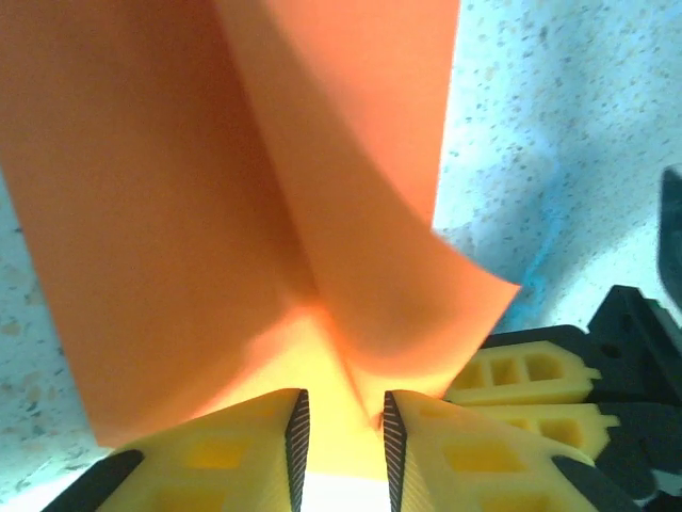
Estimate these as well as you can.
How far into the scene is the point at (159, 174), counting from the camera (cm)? Approximately 7.4 centimeters.
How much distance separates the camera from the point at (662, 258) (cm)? Approximately 12.2 centimeters.
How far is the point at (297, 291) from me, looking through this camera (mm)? Approximately 102 millimeters.
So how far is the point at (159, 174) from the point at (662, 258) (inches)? Approximately 5.4 inches.
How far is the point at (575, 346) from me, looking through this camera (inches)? Approximately 5.2 inches.
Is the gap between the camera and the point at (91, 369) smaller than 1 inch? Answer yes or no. No.
